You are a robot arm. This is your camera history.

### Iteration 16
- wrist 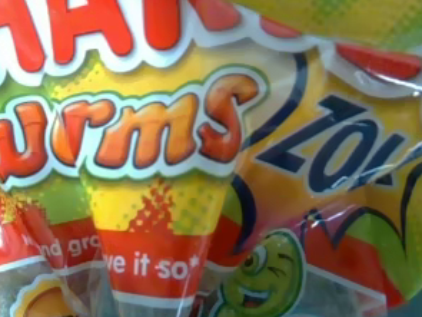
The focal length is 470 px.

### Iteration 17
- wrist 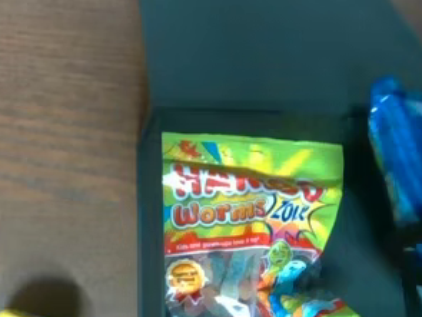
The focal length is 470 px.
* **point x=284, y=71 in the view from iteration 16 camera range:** 8.7 centimeters.
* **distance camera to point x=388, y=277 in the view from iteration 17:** 36.7 centimeters.
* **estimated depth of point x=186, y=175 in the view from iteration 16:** 8.1 centimeters.
